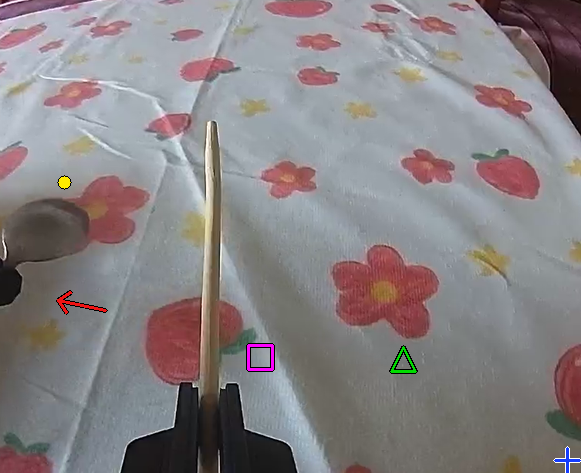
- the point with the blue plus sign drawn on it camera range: 171 mm
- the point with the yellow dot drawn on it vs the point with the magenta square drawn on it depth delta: 92 mm
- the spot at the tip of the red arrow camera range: 232 mm
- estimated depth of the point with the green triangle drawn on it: 209 mm
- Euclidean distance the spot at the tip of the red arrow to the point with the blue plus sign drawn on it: 268 mm
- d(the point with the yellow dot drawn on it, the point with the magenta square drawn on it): 193 mm
